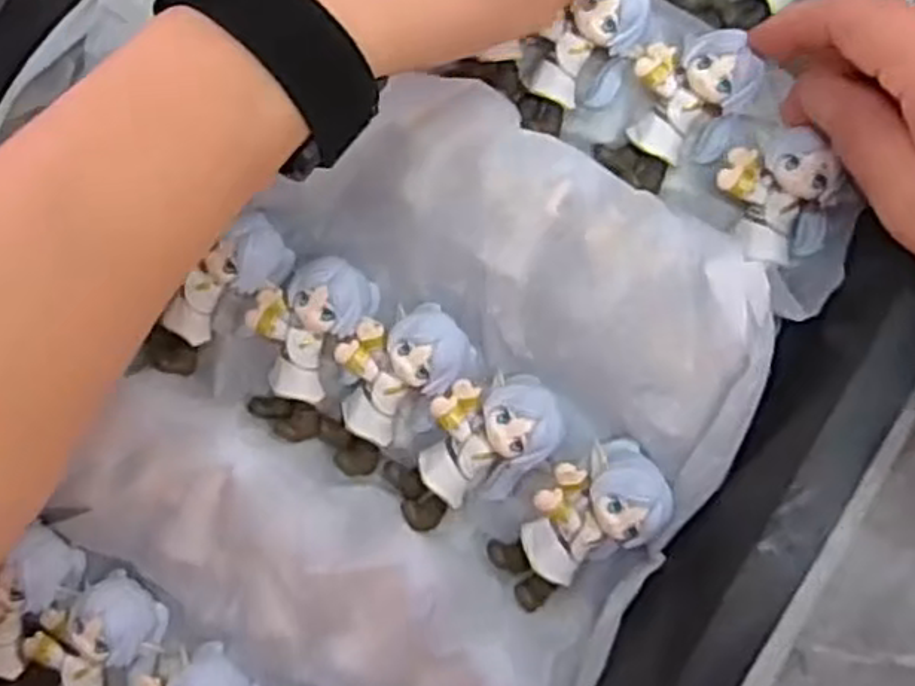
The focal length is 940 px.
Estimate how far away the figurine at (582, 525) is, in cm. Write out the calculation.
Edge pixels: (493, 564), (658, 467)
Actual size ≈ 6.4 cm
Apparent size = √((658 − 493)² + (564 − 467)²) = 191 px
Distance from the camera = focal length × actual size / apparent size = 940 × 6.4 / 191 = 31.5 cm
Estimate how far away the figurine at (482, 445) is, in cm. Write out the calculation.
Edge pixels: (400, 490), (554, 394)
Actual size ≈ 6.3 cm
Apparent size = √((554 − 400)² + (490 − 394)²) = 181 px
Distance from the camera = focal length × actual size / apparent size = 940 × 6.3 / 181 = 32.7 cm
